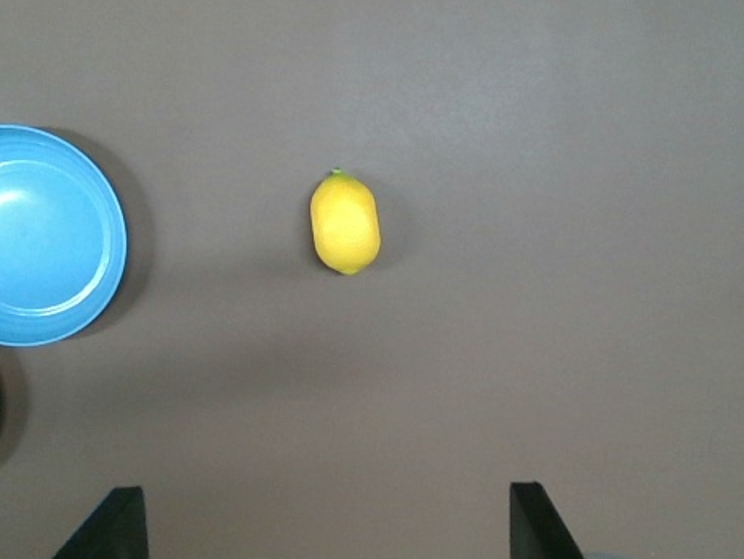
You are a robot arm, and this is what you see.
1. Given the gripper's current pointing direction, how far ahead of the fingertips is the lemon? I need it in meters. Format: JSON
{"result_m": 0.363}
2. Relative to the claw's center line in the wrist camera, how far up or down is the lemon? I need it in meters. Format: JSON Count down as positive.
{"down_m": -0.068}
